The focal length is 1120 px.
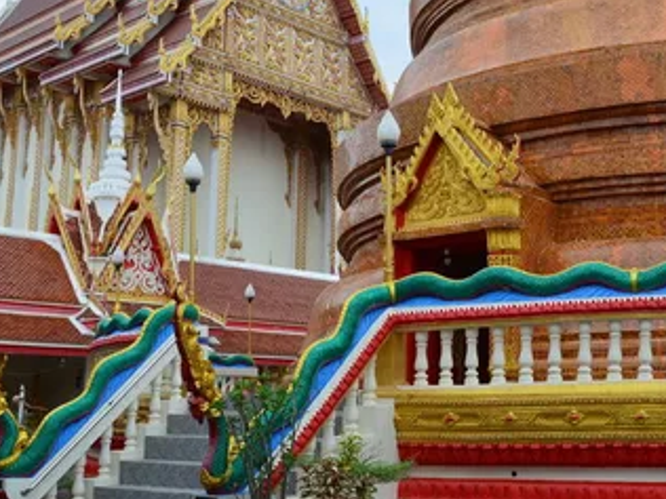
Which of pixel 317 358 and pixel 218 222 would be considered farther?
pixel 218 222

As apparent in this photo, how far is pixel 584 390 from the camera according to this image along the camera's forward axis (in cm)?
628

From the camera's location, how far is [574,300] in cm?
649

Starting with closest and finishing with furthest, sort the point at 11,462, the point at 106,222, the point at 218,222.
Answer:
the point at 11,462 < the point at 106,222 < the point at 218,222

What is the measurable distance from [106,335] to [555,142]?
542 centimetres

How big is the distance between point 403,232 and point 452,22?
2988 mm

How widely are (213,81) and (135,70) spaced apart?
6.13 ft

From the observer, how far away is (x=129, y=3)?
29.9 m

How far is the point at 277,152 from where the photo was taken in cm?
3105

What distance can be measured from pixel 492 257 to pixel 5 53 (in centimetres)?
2664

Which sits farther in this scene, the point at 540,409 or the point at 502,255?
the point at 502,255

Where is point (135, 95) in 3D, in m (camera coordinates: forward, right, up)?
(27.03, -4.69, 3.68)

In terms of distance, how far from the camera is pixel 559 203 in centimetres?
885

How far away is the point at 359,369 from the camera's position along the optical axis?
687cm

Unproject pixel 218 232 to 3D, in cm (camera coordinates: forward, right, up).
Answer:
(2717, -275, 41)

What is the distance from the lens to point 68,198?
29363mm

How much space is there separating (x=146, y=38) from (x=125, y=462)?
21.0 metres

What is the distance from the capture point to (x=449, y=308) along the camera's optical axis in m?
6.85

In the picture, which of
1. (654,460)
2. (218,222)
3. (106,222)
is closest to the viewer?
(654,460)

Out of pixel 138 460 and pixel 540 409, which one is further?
pixel 138 460

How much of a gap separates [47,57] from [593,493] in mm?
25669

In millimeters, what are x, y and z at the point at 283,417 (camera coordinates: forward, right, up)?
(6205, -270, -929)

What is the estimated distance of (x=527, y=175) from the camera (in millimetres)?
8796
